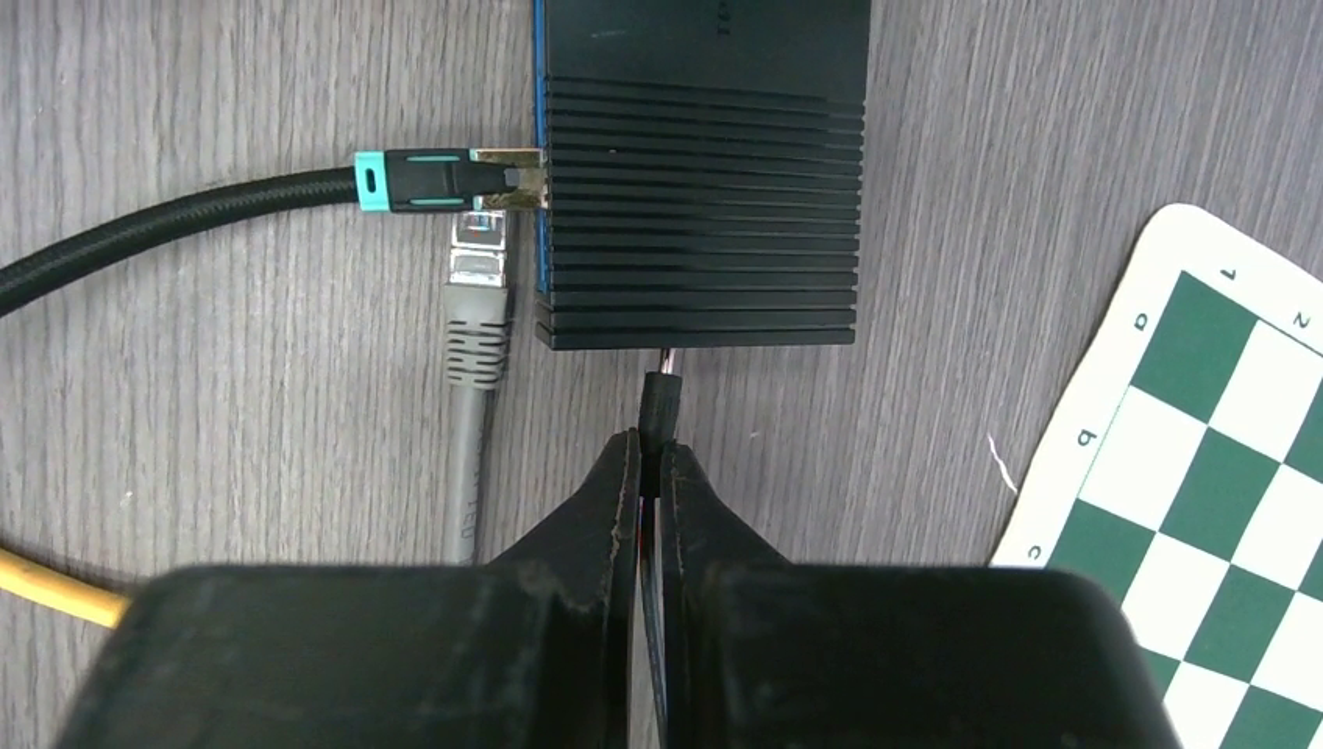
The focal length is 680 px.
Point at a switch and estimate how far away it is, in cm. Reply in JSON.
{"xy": [702, 172], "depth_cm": 12.9}
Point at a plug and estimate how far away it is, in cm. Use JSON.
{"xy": [663, 409], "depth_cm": 13.7}
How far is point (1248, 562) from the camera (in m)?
0.228
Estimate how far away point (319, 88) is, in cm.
13.5
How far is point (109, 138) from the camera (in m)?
0.127
